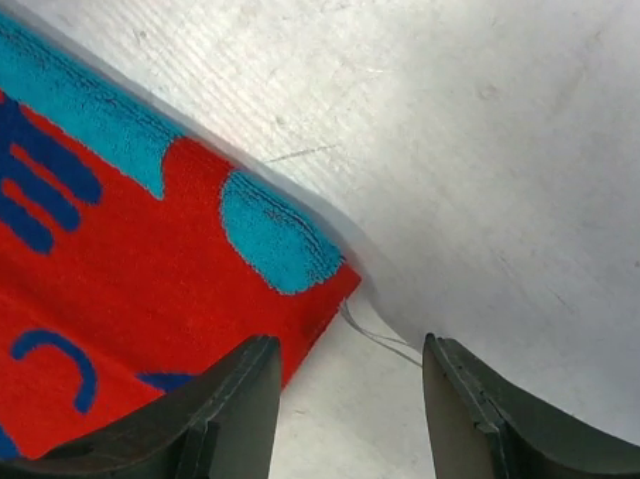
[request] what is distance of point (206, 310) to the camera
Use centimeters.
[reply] 20.0 cm
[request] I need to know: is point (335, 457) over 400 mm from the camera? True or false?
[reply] false
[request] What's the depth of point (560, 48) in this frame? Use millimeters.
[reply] 143 mm
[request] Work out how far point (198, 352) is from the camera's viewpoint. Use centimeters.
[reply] 20.7 cm
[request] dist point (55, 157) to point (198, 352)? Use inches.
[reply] 3.3 in
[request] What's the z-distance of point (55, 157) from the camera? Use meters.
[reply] 0.190 m
